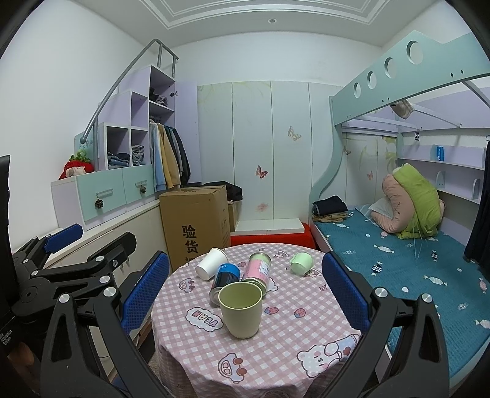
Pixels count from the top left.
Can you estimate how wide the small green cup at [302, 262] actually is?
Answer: 0.071 meters
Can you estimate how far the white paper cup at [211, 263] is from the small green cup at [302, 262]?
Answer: 0.256 meters
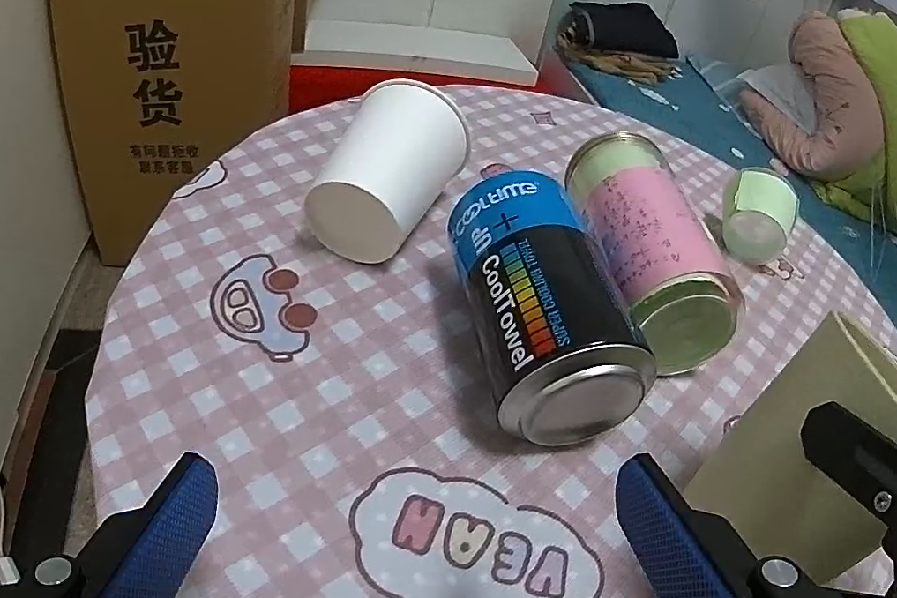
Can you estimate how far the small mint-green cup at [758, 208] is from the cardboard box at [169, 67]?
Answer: 0.948 meters
